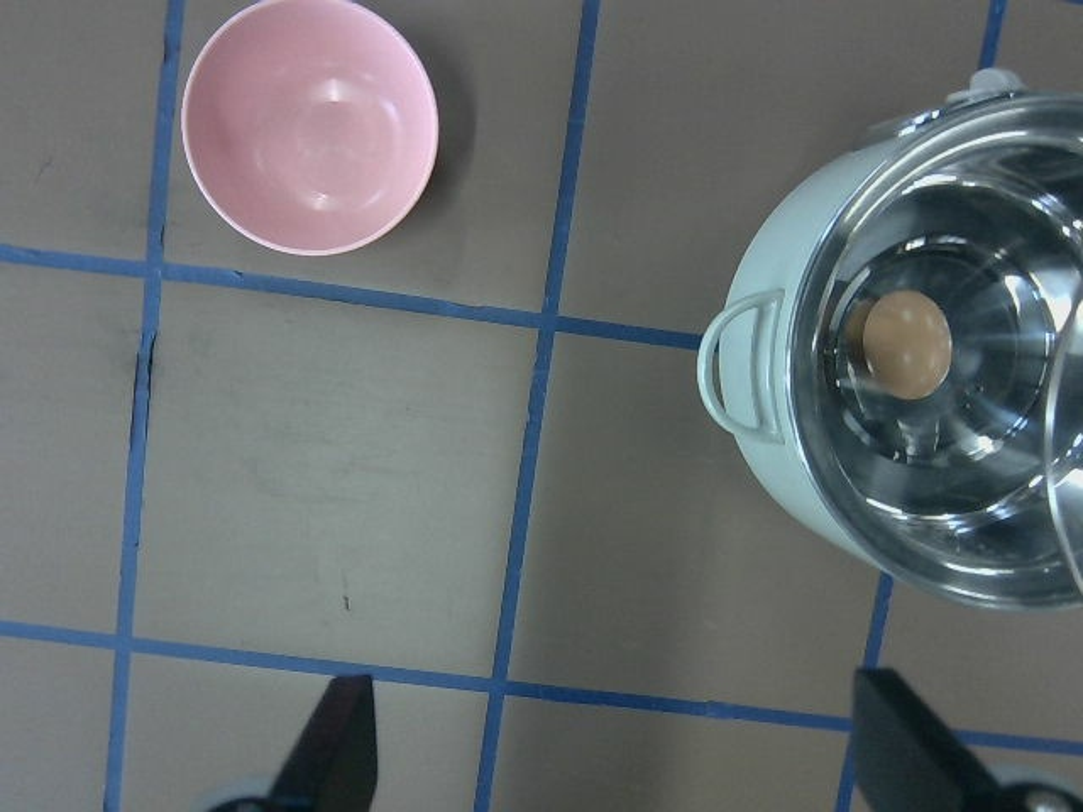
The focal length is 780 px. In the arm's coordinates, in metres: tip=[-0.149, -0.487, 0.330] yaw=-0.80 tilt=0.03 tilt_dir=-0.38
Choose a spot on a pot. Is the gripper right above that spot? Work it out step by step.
Pot: at (889, 356)
Where the gripper would land: (553, 450)
Error right in the image ≈ 0.182 m
Error up in the image ≈ 0.059 m
Image right, in the arm's axes = (cos(yaw), sin(yaw)) = (cos(-0.80), sin(-0.80)) = (0.697, -0.717)
Image up, in the arm's axes = (-sin(yaw), cos(yaw)) = (0.717, 0.697)
Move = error right × image right + error up × image up = 0.182 × (0.697, -0.717) + 0.059 × (0.717, 0.697) = (0.169, -0.089) m
Goal = tip + move = (-0.149, -0.487) + (0.169, -0.089) = (0.020, -0.576) m
Distance to move = √(0.169² + (-0.089)²) = 0.191 m
Lined up (within 0.02 m)? 0.191 ≥ 0.02, so no
